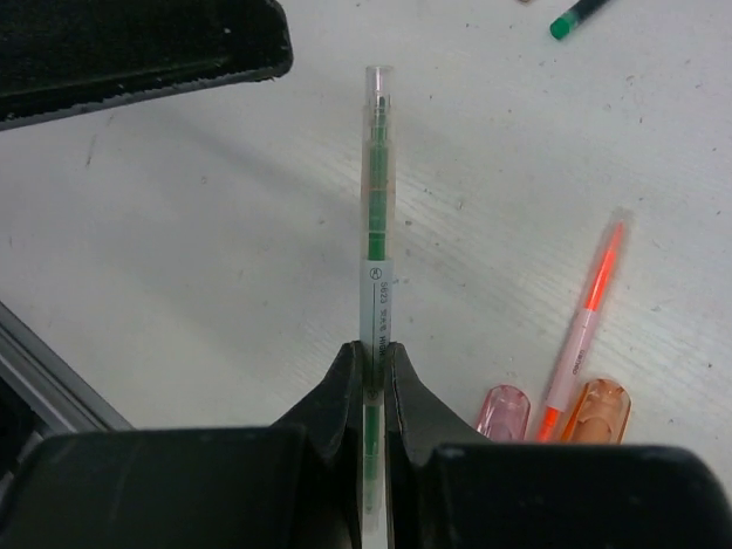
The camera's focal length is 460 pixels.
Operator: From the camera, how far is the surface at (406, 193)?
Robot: 25.2 centimeters
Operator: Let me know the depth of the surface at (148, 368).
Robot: 27.7 centimeters
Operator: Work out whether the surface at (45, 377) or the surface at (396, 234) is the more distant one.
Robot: the surface at (45, 377)
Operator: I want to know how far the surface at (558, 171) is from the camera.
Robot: 23.2 centimeters
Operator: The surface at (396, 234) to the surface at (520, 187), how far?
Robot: 6.9 centimeters
